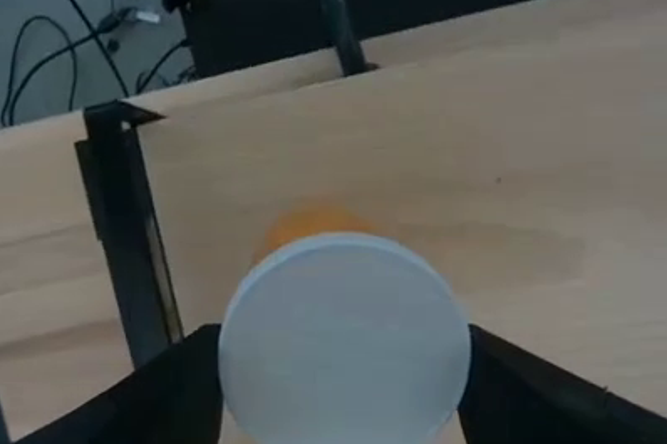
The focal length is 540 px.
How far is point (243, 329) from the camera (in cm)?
9.6
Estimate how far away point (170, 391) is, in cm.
7.5
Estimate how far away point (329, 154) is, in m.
0.18
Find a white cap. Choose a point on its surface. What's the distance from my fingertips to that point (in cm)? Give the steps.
Where the fingertips would meet: pixel (345, 356), depth ≈ 11.0 cm
White cap: pixel (346, 332), depth ≈ 9.6 cm
Ahead = object depth − fingertip depth = 9.6 − 11.0 = -1.4 cm
Right of the fingertips ≈ -0.1 cm
Down from the fingertips ≈ -0.7 cm
Total distance = √(ahead² + right² + down²) = √((-1.4)² + (-0.1)² + (-0.7)²) = 1.6 cm
